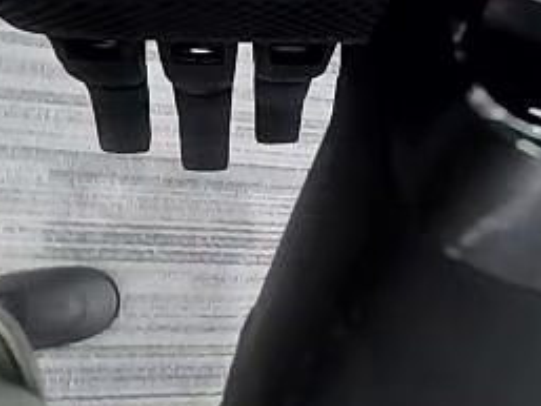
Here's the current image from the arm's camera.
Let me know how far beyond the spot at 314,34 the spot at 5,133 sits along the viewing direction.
51.9 centimetres
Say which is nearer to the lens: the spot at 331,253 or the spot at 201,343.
the spot at 331,253
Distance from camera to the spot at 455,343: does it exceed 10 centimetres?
no
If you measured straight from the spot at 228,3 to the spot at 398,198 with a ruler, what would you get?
3.1 centimetres
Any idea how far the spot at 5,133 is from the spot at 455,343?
60.5 centimetres
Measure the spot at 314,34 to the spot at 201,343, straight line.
54.1 centimetres
